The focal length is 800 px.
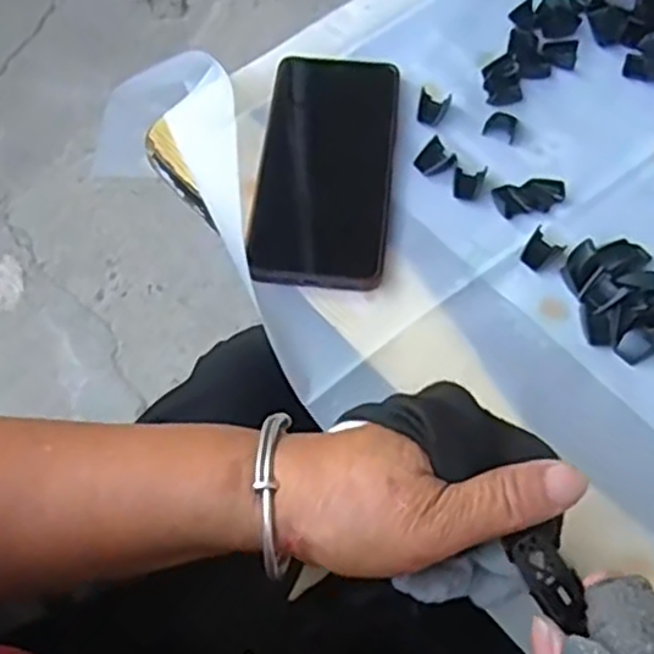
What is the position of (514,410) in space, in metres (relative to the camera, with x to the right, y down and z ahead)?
(0.094, 0.042, 0.406)

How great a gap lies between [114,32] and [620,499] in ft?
3.401

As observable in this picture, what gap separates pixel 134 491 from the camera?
0.286 m

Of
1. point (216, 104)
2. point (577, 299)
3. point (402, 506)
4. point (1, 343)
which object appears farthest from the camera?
point (1, 343)

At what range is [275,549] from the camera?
0.286m

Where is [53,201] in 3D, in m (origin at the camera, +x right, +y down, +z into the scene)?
(-0.355, -0.162, 1.027)

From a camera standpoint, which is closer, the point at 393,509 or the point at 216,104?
the point at 393,509

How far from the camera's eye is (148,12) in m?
1.185

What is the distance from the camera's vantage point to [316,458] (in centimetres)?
29.0

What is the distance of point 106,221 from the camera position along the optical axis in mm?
1013

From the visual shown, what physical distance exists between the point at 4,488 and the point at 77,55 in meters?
0.994

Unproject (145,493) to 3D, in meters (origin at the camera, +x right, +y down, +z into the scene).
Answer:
(-0.065, 0.060, 0.286)

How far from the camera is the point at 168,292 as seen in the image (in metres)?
0.991

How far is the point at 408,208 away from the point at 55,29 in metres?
0.912

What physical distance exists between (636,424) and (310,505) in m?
0.198

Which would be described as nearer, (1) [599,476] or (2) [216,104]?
(1) [599,476]

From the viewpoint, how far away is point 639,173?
1.571 ft

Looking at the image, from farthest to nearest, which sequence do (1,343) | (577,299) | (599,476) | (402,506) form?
(1,343), (577,299), (599,476), (402,506)

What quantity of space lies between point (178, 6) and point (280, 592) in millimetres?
894

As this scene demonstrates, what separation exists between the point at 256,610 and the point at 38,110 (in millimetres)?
756

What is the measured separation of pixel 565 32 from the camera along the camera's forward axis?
1.745 feet

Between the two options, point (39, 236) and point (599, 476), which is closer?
point (599, 476)

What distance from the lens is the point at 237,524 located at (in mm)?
285
